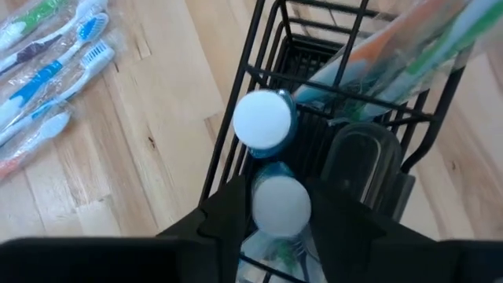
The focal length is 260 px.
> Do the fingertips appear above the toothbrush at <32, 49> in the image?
No.
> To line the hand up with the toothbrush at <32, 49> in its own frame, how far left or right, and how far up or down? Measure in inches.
Move the gripper 8.5 in left and 2.1 in up.
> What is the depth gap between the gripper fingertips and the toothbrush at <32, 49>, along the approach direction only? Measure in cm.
Looks like 15.7 cm.
